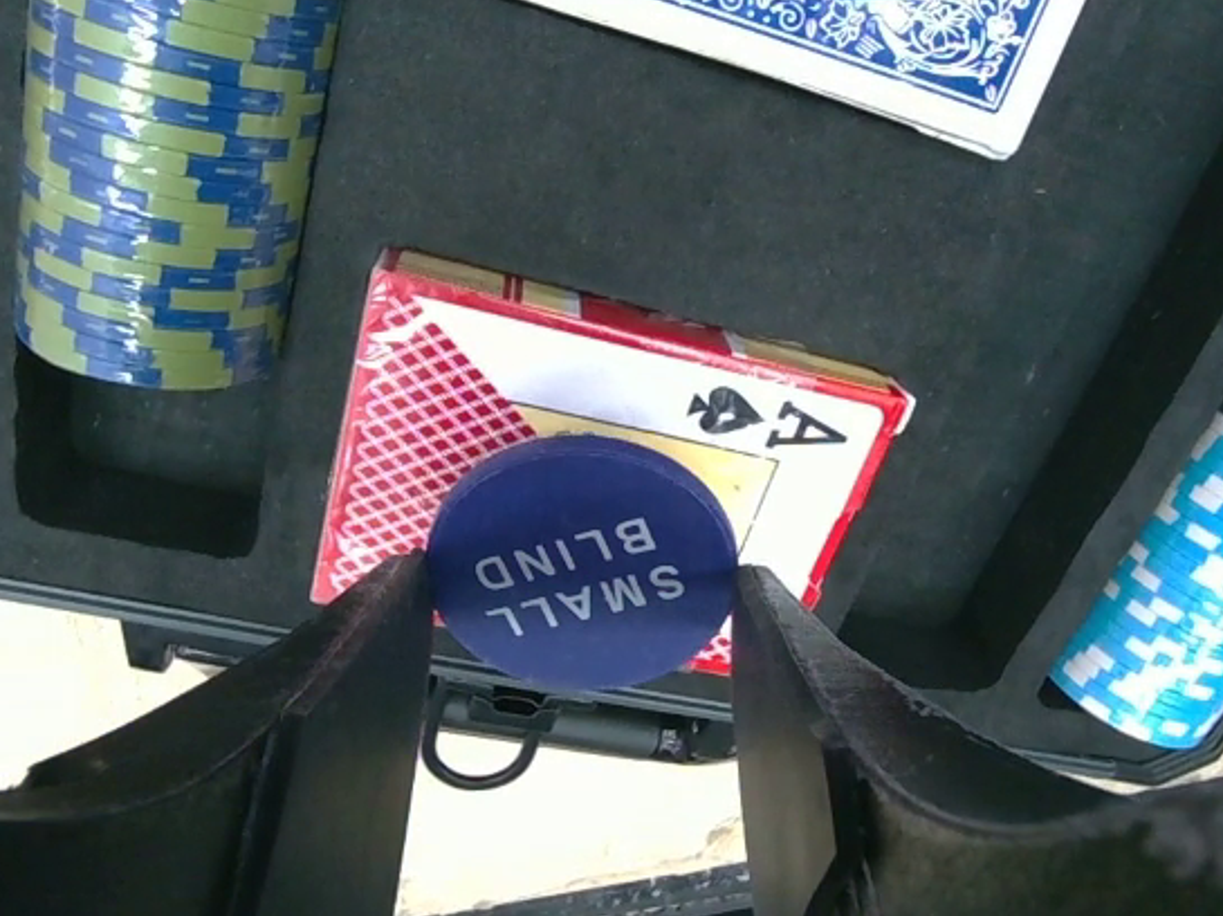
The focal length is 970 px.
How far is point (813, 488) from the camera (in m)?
0.170
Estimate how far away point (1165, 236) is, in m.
0.187
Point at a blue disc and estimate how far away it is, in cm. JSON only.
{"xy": [582, 548], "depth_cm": 14.2}
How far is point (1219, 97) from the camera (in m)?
0.176
